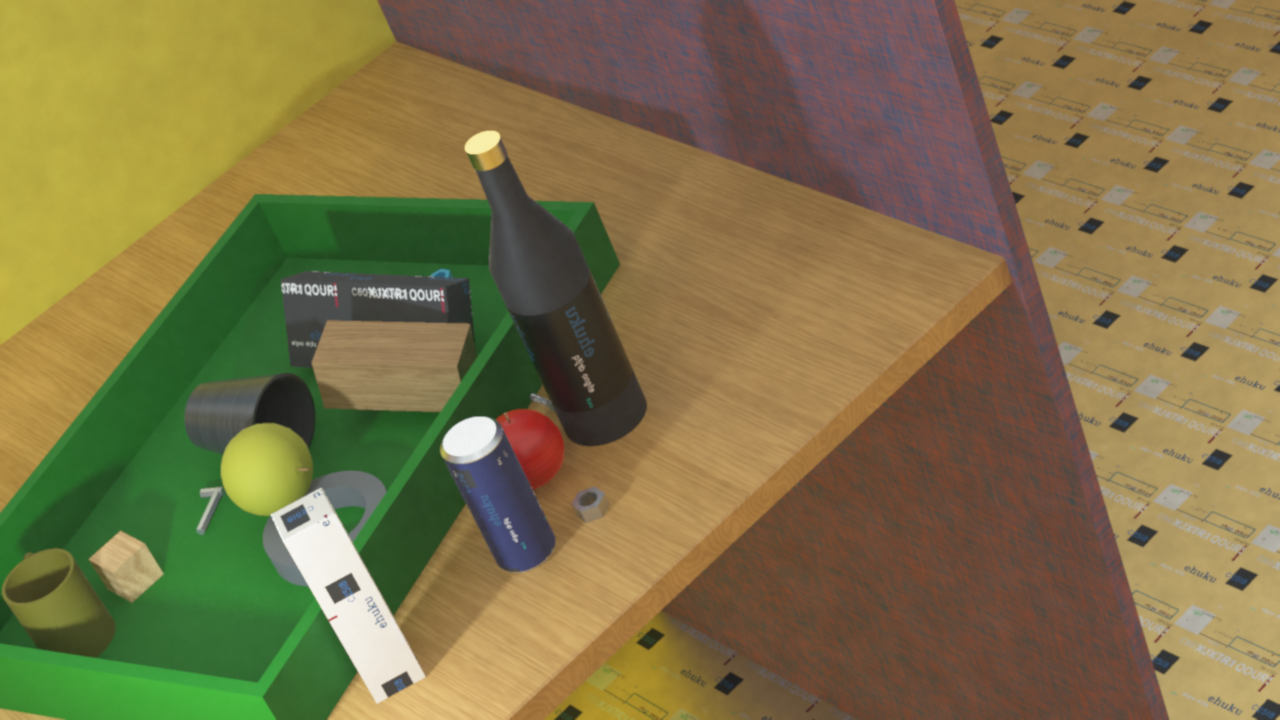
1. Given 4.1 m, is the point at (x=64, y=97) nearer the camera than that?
yes
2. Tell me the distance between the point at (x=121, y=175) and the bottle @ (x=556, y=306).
approx. 0.75 m
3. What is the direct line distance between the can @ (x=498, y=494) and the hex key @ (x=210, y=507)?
approx. 0.37 m
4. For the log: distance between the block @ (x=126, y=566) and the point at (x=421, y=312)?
approx. 0.34 m
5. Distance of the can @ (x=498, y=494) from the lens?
approx. 2.05 m
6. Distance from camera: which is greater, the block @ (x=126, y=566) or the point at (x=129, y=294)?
the point at (x=129, y=294)
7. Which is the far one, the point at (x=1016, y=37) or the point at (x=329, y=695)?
the point at (x=1016, y=37)
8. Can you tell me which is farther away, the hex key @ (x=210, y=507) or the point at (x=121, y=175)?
the point at (x=121, y=175)
